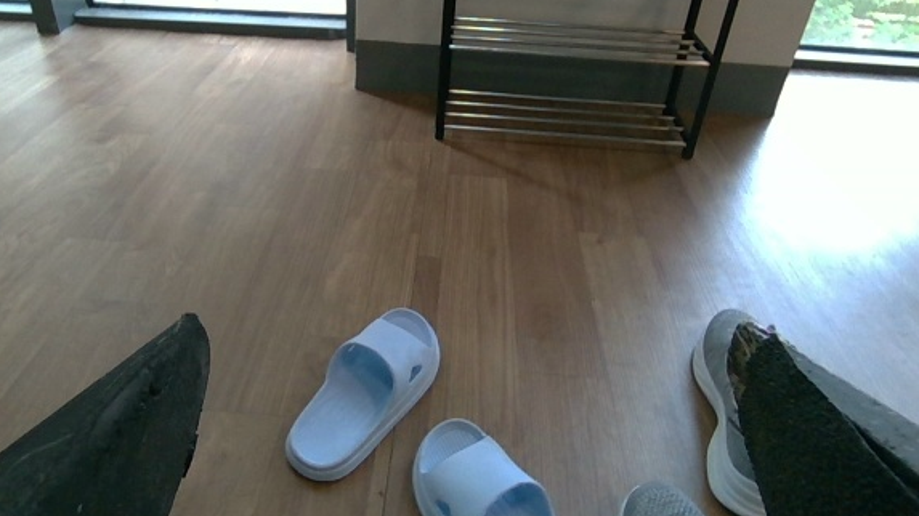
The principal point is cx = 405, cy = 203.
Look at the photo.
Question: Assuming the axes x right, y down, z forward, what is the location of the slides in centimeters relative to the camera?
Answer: [-4.3, 19.8, 67.5]

